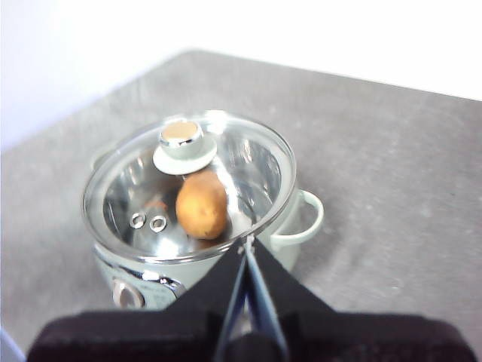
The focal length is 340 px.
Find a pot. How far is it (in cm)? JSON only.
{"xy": [149, 262], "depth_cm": 30.8}
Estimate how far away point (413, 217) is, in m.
0.476
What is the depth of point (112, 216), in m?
0.393
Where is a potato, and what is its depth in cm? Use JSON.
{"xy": [201, 203], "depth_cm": 39.8}
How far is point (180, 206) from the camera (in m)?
0.403
